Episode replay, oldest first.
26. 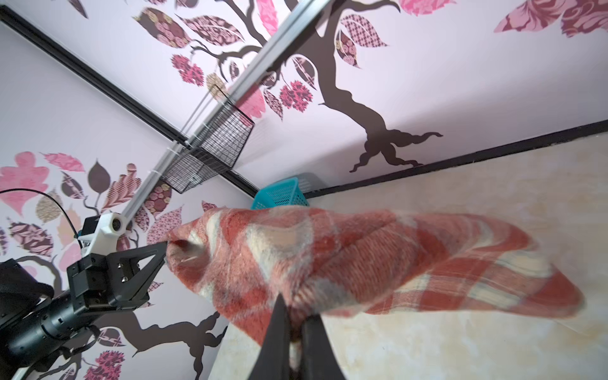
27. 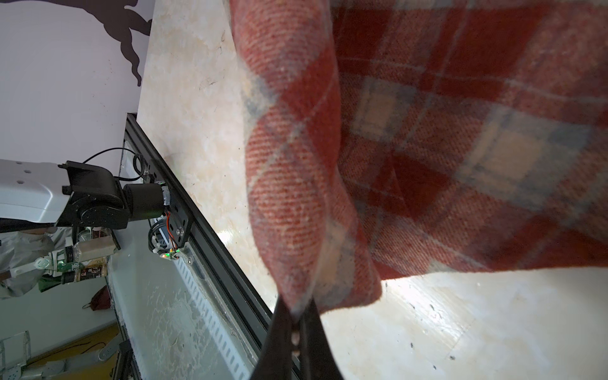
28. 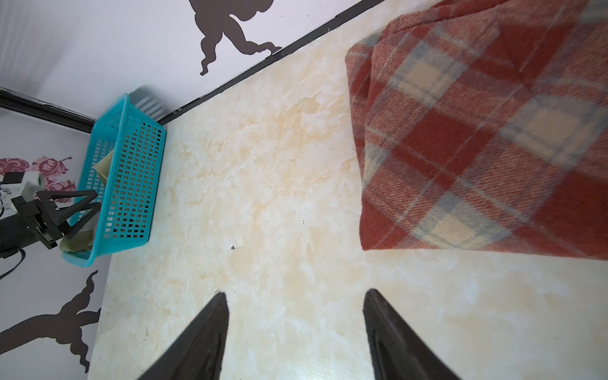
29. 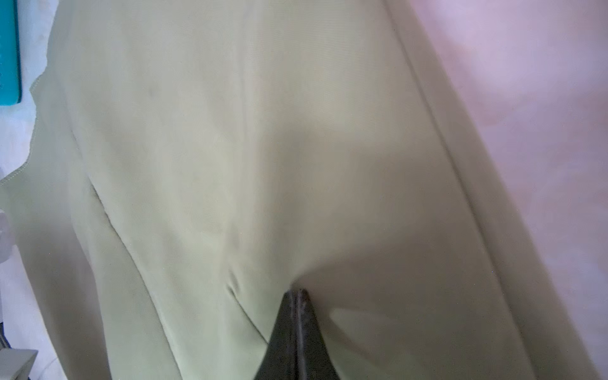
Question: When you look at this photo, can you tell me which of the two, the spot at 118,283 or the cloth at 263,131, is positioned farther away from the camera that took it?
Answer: The spot at 118,283

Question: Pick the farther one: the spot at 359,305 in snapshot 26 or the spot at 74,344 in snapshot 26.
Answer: The spot at 74,344 in snapshot 26

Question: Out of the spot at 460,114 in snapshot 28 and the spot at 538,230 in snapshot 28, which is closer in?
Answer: The spot at 538,230 in snapshot 28

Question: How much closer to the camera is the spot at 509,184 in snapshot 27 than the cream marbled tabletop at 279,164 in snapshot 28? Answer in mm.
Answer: 207 mm

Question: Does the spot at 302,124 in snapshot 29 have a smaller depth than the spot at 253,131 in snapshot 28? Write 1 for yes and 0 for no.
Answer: 1

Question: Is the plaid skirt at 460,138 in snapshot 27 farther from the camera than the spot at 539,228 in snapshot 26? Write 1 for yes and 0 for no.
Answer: 0

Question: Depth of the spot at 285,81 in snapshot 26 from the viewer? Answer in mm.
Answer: ~497 mm

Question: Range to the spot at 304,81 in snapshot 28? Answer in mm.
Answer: ~328 mm

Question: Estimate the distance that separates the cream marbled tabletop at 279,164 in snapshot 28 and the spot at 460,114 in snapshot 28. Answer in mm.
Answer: ~221 mm

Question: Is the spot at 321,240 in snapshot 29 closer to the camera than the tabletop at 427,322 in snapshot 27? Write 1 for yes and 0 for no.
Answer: 1

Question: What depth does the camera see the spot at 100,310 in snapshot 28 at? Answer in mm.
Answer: ~599 mm

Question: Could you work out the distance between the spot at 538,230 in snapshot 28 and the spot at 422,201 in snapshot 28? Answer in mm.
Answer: ~67 mm

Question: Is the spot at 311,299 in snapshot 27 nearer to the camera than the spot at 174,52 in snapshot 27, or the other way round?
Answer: The spot at 311,299 in snapshot 27

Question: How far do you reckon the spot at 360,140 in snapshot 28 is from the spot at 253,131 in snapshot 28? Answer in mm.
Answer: ~205 mm

